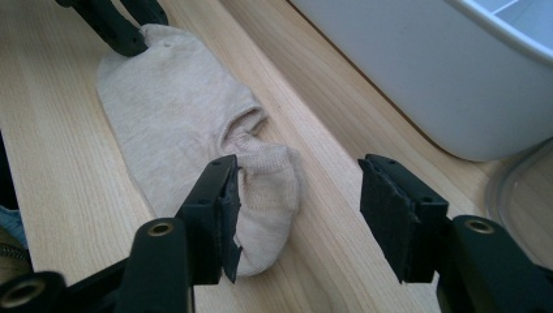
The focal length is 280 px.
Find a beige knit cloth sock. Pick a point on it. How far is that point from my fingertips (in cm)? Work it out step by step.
Where the fingertips would meet: pixel (298, 172), depth ≈ 11.2 cm
Beige knit cloth sock: pixel (185, 114), depth ≈ 18.2 cm
Forward = object depth - fingertip depth = 18.2 - 11.2 = 7.0 cm
Right of the fingertips ≈ -6.7 cm
Down from the fingertips ≈ -3.4 cm
Total distance = √(forward² + right² + down²) = √(7.0² + (-6.7)² + (-3.4)²) = 10.3 cm
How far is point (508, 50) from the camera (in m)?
0.10
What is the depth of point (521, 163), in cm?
16.0
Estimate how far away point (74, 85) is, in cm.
19.7
